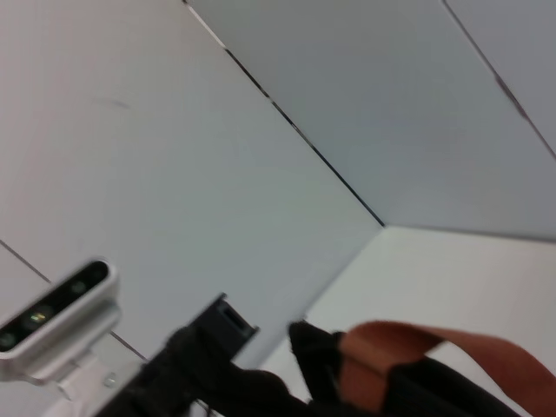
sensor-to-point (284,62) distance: 684 mm
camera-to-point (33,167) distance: 704 mm
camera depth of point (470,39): 437 mm
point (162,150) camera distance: 755 mm
